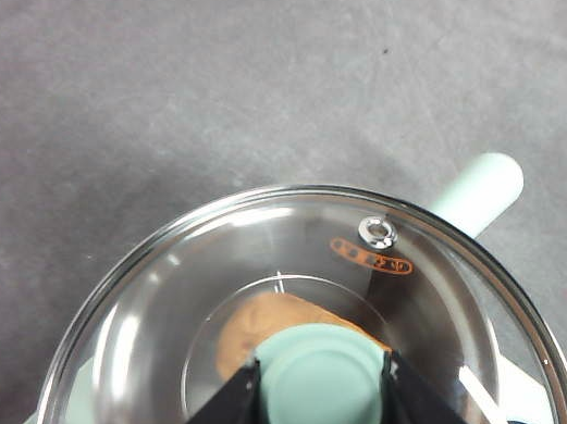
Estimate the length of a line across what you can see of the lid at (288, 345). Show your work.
True size ≈ 15.6 cm
Opposite edges: (60, 347), (555, 343)
Apparent size = sqrt((555 - 60)^2 + (347 - 343)^2) = 495 px
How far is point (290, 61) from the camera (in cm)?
42.4
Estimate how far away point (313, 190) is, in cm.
18.0
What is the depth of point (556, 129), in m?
0.43
